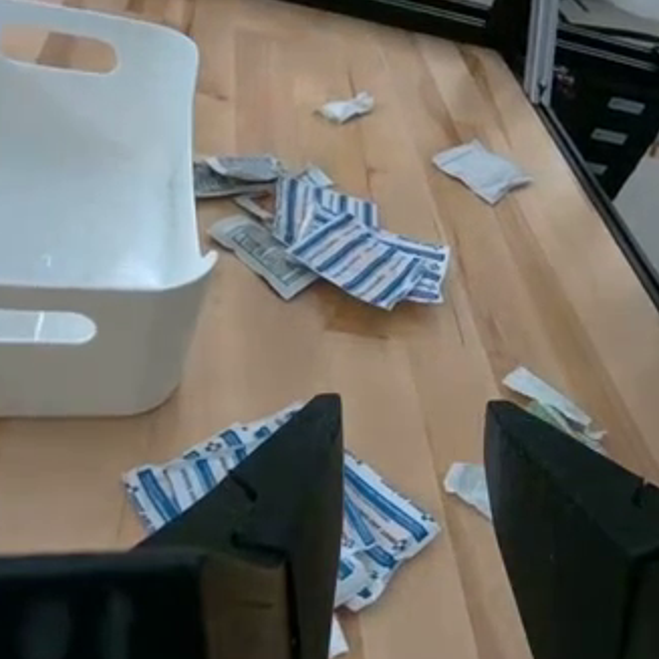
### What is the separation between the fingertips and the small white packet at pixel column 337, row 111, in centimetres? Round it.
About 41cm

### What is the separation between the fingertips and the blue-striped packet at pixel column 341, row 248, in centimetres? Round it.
About 26cm

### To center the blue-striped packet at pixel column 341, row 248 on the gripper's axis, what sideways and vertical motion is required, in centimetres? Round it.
Left 2cm; down 4cm

